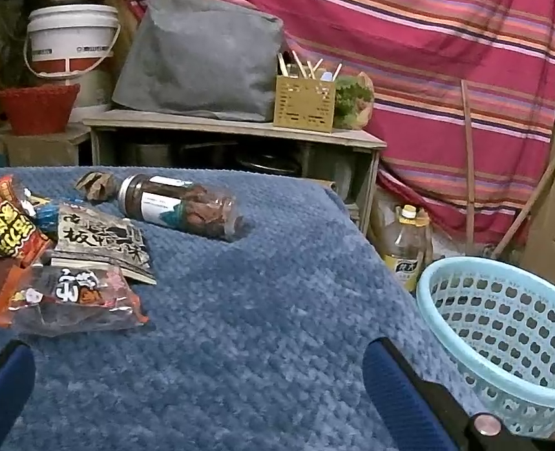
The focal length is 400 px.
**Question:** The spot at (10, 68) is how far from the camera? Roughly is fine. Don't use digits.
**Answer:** Nine hundred eighty-five millimetres.

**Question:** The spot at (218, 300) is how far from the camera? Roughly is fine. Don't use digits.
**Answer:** Three hundred twenty-five millimetres.

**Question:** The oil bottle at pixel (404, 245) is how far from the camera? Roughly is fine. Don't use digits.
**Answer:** One thousand two hundred sixty-three millimetres.

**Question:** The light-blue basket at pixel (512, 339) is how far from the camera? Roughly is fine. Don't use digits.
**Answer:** Four hundred forty-eight millimetres.

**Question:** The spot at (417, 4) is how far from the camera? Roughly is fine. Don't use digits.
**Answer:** One thousand two hundred two millimetres.

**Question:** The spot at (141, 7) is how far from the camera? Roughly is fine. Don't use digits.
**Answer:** One thousand one hundred sixty-two millimetres.

